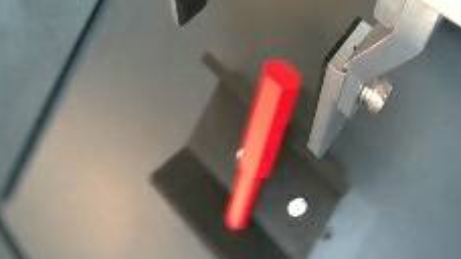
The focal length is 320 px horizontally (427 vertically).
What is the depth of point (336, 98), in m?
0.106
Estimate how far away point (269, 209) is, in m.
0.243
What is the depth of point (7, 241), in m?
0.319
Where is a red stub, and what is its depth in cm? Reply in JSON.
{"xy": [280, 85], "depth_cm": 17.1}
